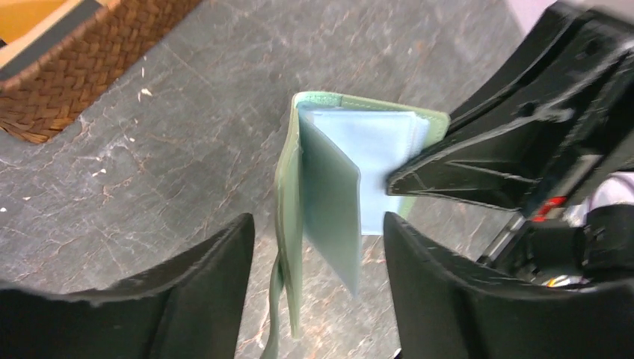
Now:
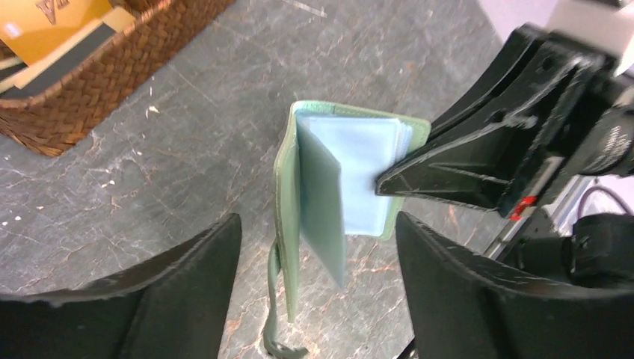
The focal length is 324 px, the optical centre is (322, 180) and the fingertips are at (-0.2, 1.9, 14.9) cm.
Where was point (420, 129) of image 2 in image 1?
[437, 123]
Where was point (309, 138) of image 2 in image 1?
[313, 133]
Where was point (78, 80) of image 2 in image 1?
[59, 60]
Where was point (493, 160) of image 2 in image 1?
[517, 156]
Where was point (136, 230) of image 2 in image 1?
[130, 222]
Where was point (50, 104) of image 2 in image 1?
[28, 87]
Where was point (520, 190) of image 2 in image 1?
[547, 190]
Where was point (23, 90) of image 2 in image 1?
[3, 71]
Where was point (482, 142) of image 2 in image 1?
[507, 137]
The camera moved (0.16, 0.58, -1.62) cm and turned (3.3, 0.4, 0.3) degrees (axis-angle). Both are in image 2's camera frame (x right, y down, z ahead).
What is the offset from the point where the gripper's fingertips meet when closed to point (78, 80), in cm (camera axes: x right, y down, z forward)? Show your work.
Same point in image 1: (59, 60)
Lens distortion: small
With the camera's turn undone = (59, 60) rotated by (-3.3, -0.4, -0.3) degrees = (60, 82)
Parallax in x = 60 − 78 = -18 px
Pixels from centre = 60 − 322 = -262 px
Depth = (focal length × move right − pixels from centre × move ahead) / parallax = (324 × 0.16 − (-262) × (-1.62)) / (-18) = (51.84 − 424.44) / (-18) = -372.6 / (-18) = 20.7 cm
Right of the camera ≈ -15.8 cm
Down from the camera ≈ -6.5 cm
Offset = (right, down, depth) − fingertips = (-15.8, -6.5, 20.7) − (-0.2, 1.9, 14.9) = (-15.6, -8.4, 5.8) cm
Between the fingers? no
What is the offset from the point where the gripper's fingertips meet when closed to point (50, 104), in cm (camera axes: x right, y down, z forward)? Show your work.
Same point in image 1: (28, 87)
Lens distortion: small
With the camera's turn undone = (28, 87) rotated by (-3.3, -0.4, -0.3) degrees = (28, 108)
Parallax in x = 28 − 50 = -22 px
Pixels from centre = 28 − 322 = -294 px
Depth = (focal length × move right − pixels from centre × move ahead) / parallax = (324 × 0.16 − (-294) × (-1.62)) / (-22) = (51.84 − 476.28) / (-22) = -424.44 / (-22) = 19.3 cm
Right of the camera ≈ -16.4 cm
Down from the camera ≈ -4.6 cm
Offset = (right, down, depth) − fingertips = (-16.4, -4.6, 19.3) − (-0.2, 1.9, 14.9) = (-16.2, -6.5, 4.4) cm
Between the fingers? no
